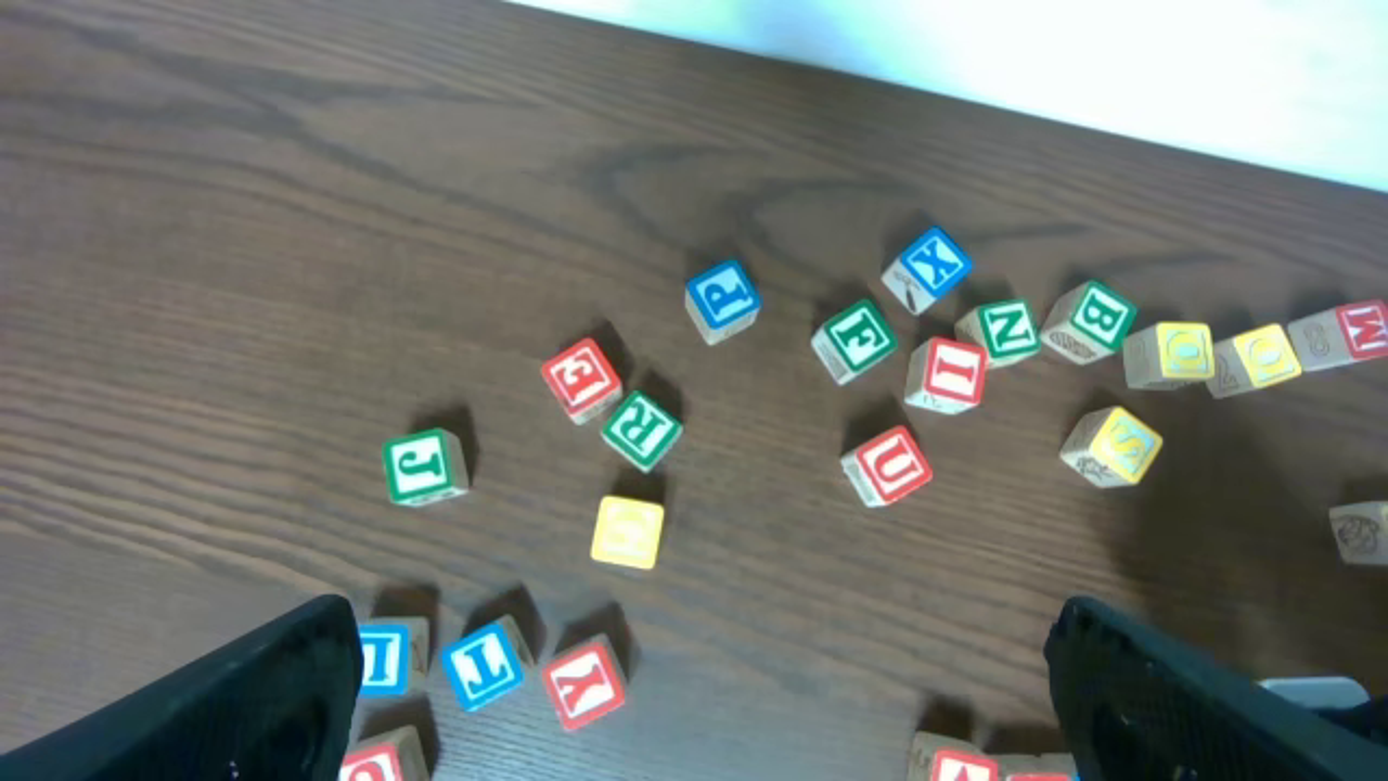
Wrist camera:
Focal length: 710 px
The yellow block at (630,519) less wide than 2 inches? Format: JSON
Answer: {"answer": true}
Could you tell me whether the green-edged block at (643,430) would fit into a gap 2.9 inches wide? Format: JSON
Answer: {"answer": true}
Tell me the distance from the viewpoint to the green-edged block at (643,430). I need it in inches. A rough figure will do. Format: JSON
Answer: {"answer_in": 14}
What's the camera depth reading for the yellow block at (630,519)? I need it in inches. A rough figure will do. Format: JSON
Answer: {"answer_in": 13}
